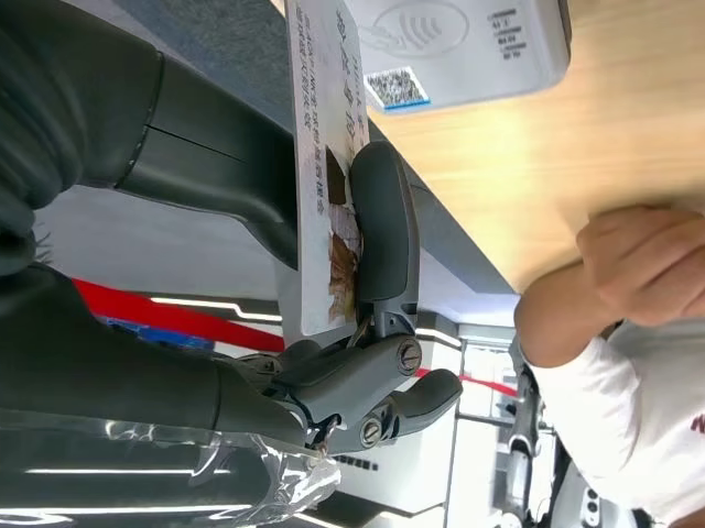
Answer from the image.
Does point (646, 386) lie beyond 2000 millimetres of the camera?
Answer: No
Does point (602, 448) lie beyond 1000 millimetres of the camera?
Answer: No
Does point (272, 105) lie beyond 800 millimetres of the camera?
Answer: Yes
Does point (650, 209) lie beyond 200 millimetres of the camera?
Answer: Yes
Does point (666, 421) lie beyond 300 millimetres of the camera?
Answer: Yes
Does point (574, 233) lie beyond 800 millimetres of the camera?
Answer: No
